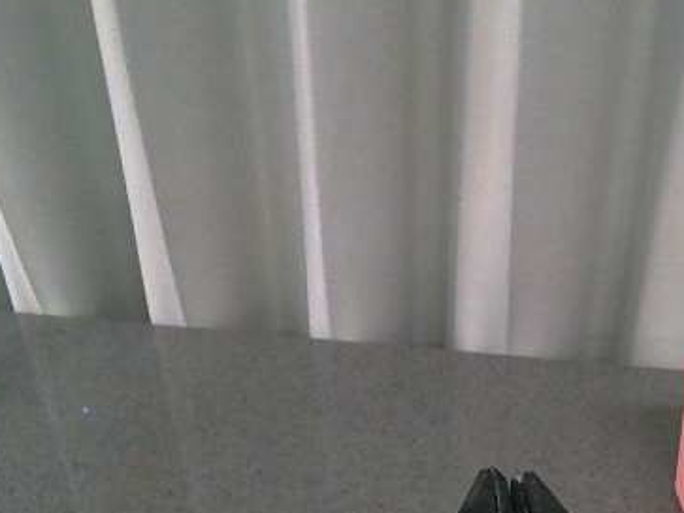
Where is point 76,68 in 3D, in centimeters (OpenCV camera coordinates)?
(-22.9, -16.1, 69.7)

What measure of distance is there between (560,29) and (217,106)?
29.3 cm

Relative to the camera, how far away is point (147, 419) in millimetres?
619

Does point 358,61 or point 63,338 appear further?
point 63,338

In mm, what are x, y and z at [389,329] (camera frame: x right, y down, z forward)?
(46, 71, 726)

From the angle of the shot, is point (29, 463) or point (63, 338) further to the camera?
point (63, 338)

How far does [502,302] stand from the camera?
2.136 feet

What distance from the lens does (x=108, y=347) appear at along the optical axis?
0.728m

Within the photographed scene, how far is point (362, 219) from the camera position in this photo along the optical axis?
2.196 ft

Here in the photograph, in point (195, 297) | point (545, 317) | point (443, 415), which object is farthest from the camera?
point (195, 297)

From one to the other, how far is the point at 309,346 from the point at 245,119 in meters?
0.212

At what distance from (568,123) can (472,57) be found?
0.298 feet

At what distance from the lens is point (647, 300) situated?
642 millimetres

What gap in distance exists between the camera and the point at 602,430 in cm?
56.5

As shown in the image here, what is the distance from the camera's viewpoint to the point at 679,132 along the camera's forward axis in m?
0.570

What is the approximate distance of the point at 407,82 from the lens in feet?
2.053

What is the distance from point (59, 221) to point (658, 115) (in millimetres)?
553

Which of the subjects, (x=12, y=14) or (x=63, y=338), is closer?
(x=12, y=14)

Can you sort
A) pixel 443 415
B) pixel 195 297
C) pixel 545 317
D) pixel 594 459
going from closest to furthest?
pixel 594 459 < pixel 443 415 < pixel 545 317 < pixel 195 297

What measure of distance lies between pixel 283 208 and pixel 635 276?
0.325m

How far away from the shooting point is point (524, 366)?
65.6cm

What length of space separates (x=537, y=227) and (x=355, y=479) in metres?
0.256

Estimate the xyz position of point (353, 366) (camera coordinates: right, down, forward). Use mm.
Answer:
(11, 99, 672)
